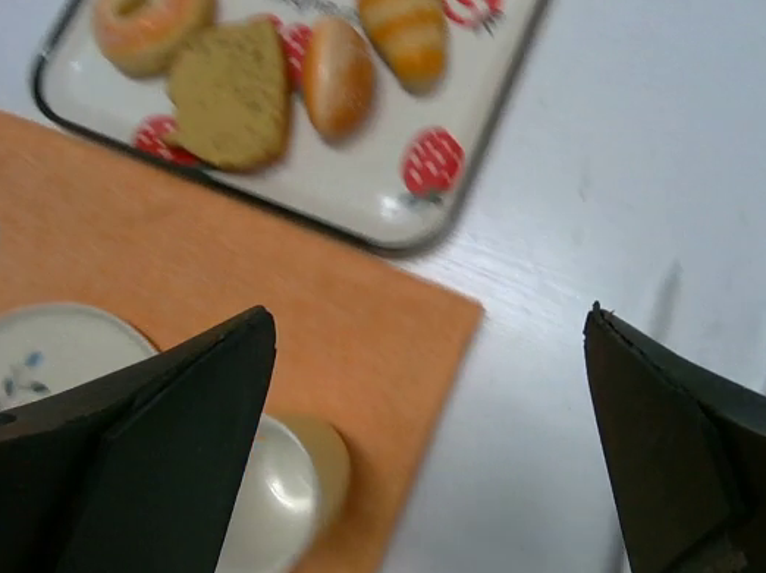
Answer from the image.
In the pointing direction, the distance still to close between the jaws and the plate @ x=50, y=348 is 118 mm.
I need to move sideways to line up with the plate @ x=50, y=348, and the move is 276 mm left.
